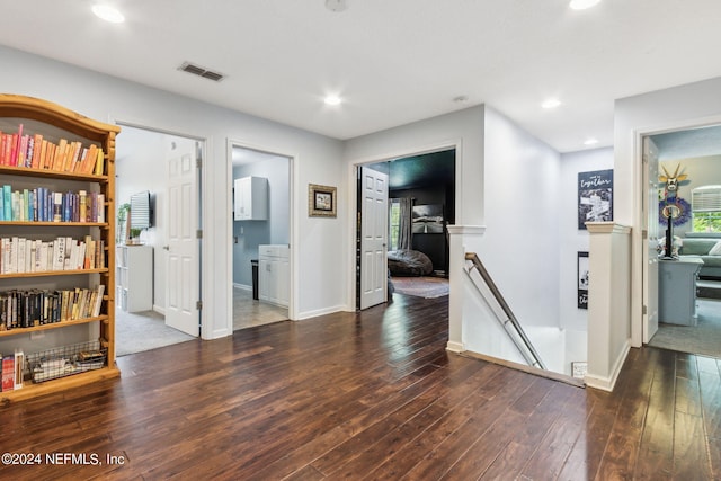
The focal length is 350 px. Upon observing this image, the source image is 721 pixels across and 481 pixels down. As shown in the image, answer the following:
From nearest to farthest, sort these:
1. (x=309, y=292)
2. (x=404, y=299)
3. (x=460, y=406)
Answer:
(x=460, y=406) → (x=309, y=292) → (x=404, y=299)

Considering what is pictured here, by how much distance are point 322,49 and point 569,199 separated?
199 inches

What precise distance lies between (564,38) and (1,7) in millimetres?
3622

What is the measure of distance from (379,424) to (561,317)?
5.14m

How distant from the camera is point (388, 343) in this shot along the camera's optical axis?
3.57 meters

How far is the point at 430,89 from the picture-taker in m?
3.31

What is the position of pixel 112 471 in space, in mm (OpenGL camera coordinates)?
(-1160, -1078, -1620)

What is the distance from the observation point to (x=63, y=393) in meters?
2.41

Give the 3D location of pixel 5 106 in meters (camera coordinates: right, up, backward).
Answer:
(-2.37, 0.89, -2.31)

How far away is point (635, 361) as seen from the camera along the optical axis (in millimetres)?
3059

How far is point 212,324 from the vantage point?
368 centimetres

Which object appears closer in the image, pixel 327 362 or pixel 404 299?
pixel 327 362

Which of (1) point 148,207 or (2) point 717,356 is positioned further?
(1) point 148,207

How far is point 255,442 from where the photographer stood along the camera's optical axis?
187cm

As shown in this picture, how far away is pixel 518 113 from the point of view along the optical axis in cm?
397

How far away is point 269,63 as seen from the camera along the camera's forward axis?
282 centimetres

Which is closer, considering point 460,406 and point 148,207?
point 460,406

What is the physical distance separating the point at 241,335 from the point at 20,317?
1833mm

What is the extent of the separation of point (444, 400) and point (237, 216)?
5.28 m

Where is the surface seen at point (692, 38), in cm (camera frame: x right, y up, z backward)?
(233, 142, -244)

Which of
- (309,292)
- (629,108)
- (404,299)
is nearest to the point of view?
(629,108)

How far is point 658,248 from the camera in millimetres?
3959

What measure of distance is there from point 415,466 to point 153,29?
3.09 m
